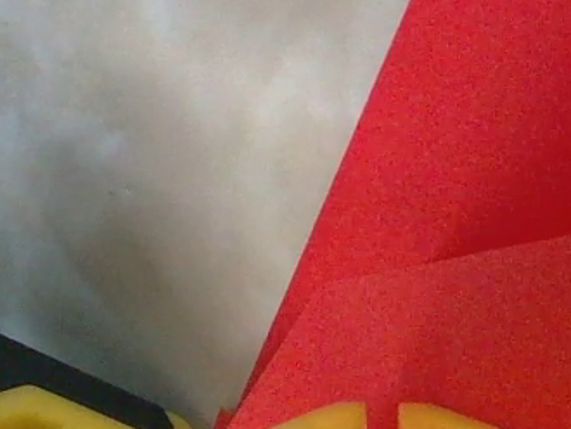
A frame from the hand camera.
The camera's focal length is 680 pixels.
How far into the scene is the point at (386, 224), counting from the camera?
Estimated at 9.2 centimetres.
What is the distance between the point at (218, 106) and the point at (447, 115), measured point to point?
That's roughly 4.0 centimetres.
Along the viewing direction, how far away is the point at (447, 115)?
About 8.2 centimetres.
From the camera's point of view, how much farther is the point at (125, 357) than the point at (218, 106)?
Something like 3.6 centimetres.
At what distance from the camera does the point at (222, 236) appear?
About 11.6 centimetres.
